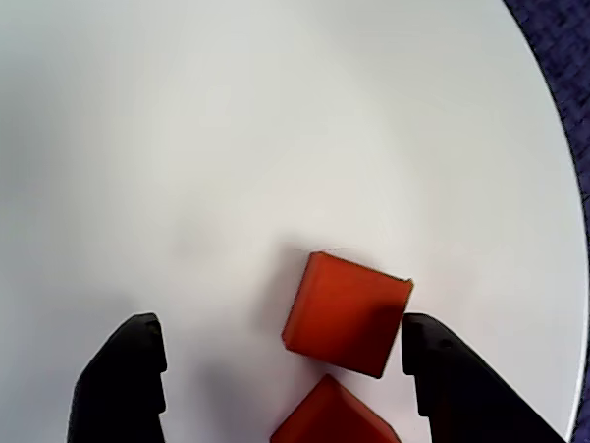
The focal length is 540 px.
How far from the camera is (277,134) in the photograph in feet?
0.445

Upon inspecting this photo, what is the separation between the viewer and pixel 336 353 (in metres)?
0.112

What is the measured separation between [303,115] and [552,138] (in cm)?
6.3

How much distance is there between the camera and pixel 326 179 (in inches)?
5.32

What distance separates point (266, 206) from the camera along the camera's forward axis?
0.134 metres

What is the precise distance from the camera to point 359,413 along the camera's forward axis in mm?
116

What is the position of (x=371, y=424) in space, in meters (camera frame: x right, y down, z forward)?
(0.017, 0.046, 0.114)

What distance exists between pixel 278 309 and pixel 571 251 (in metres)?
0.072

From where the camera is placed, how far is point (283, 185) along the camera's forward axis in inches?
5.30

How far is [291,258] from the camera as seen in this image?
0.133 metres

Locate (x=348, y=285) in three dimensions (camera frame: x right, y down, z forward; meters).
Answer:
(0.011, 0.014, 0.114)

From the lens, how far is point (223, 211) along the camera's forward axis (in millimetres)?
134

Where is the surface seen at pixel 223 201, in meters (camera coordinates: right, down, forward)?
(-0.018, -0.005, 0.134)

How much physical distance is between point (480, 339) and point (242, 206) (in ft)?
0.218

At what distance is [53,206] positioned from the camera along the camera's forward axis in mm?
130

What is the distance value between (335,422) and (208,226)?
0.057 meters

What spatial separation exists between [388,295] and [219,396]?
0.050 metres
